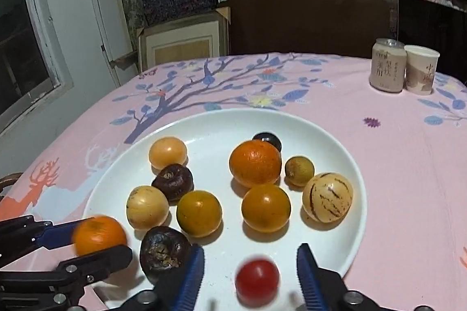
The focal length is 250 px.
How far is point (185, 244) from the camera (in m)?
0.180
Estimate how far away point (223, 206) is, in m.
0.229
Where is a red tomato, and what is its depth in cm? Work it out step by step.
Pixel: (257, 277)
Edges: (236, 286), (279, 279)
Span in the image = sqrt((279 - 236)^2 + (286 - 279)^2) = 44 px
Real span ≈ 2.7 cm
Distance from the camera = focal length * real span / span in the image = 250 * 2.7 / 44 = 15.3 cm
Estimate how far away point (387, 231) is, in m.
0.193
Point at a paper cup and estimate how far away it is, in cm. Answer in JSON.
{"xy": [420, 58], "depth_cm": 32.0}
